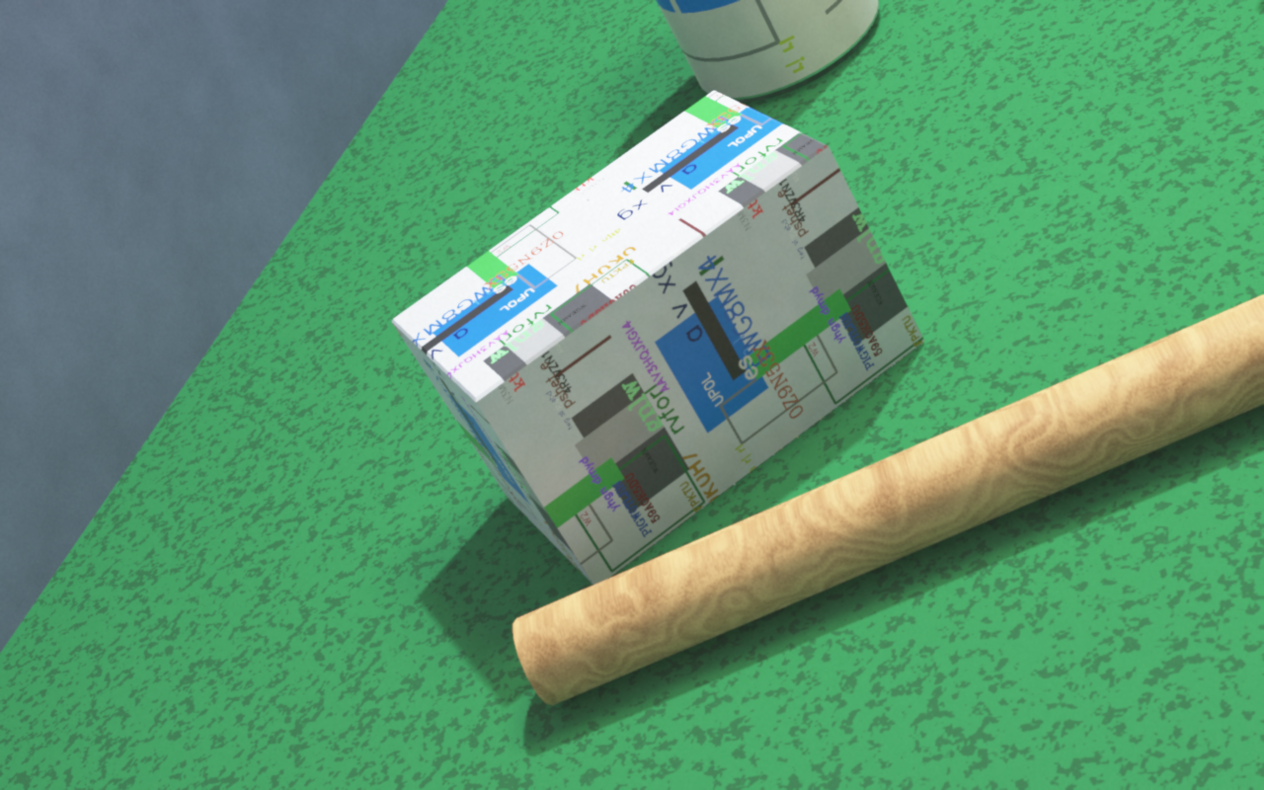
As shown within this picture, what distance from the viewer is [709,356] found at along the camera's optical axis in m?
0.60

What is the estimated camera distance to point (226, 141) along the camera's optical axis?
882 millimetres

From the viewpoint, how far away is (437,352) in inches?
23.94

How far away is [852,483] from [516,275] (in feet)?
0.41

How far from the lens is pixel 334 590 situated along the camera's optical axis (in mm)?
679

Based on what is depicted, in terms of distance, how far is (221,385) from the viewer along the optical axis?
82.6cm

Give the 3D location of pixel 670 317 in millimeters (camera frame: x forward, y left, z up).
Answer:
(595, -10, 21)

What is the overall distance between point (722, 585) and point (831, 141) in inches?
9.58

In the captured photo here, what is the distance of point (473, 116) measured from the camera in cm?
91.2

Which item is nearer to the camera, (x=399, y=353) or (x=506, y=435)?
(x=506, y=435)

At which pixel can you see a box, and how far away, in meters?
(663, 330), 0.596 meters

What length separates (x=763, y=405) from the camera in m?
0.62

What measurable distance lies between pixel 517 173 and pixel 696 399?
0.869 feet

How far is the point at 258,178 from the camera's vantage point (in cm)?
89.6

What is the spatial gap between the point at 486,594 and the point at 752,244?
0.434 ft

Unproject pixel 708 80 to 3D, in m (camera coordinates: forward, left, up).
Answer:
(0.806, -0.028, 0.117)

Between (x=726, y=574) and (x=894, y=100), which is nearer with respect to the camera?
(x=726, y=574)

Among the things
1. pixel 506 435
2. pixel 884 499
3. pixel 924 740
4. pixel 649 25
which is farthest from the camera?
pixel 649 25
